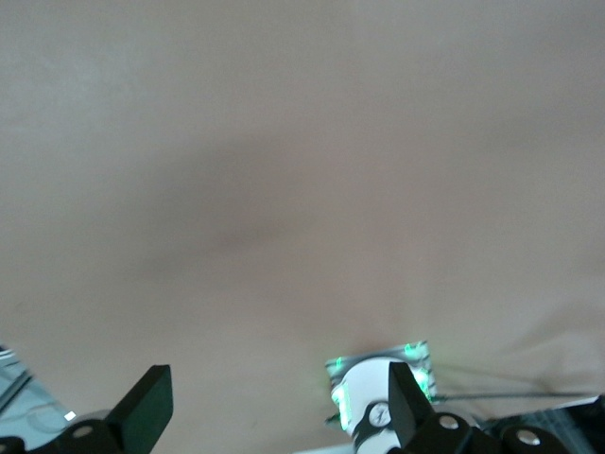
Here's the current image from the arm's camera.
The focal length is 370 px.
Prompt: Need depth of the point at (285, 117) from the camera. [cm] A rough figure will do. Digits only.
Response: 49

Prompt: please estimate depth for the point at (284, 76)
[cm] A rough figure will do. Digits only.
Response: 46

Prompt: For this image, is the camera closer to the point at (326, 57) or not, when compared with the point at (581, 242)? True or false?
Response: True

